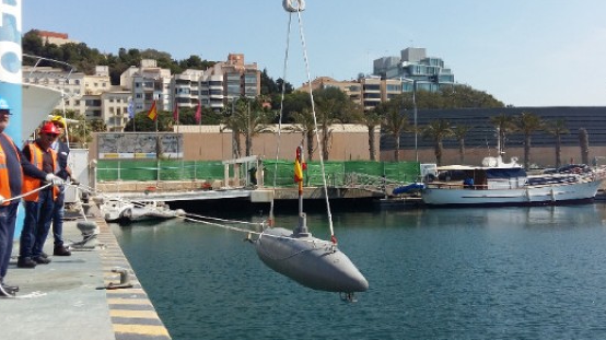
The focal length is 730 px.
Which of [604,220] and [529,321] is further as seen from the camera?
[604,220]

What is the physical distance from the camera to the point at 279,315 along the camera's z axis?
49.3ft

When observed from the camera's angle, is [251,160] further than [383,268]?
Yes

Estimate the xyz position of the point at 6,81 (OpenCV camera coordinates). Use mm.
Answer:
(-4649, -1389, 11493)

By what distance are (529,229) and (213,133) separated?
45007mm

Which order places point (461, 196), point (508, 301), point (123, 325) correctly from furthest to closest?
point (461, 196), point (508, 301), point (123, 325)

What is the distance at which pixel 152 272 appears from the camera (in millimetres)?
21784

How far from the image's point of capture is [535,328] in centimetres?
1414

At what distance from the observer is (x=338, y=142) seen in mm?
76642

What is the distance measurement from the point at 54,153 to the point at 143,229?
2629 centimetres

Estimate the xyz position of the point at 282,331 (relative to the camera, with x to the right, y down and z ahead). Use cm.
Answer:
(-37, 300, 1367)

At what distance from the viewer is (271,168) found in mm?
51039

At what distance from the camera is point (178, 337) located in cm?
1336

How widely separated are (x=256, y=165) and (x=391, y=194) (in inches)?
388

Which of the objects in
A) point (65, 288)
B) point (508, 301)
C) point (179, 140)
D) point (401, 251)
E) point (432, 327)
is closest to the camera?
point (65, 288)

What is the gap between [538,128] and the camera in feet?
255

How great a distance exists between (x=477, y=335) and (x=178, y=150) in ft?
174

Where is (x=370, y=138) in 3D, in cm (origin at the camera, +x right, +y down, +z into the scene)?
(677, -319, 7333)

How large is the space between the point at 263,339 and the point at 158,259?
41.0ft

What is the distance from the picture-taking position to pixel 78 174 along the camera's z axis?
105 ft

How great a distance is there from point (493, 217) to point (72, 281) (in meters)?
38.8

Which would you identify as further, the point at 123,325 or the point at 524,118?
the point at 524,118

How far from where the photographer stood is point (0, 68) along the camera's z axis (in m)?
11.4
